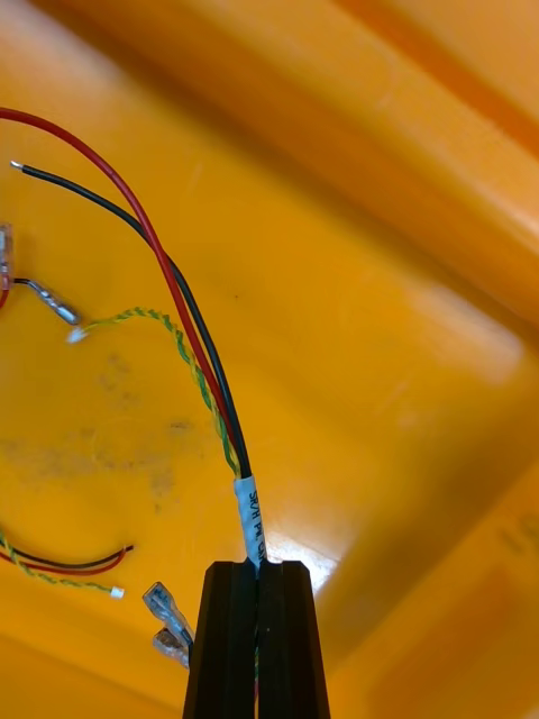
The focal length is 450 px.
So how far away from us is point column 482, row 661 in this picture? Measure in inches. 6.8
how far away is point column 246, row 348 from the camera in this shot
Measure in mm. 173
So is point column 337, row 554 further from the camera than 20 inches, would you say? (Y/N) N
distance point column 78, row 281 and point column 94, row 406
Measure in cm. 5.1
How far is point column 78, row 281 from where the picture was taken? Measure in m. 0.164
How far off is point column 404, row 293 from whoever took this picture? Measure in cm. 16.6
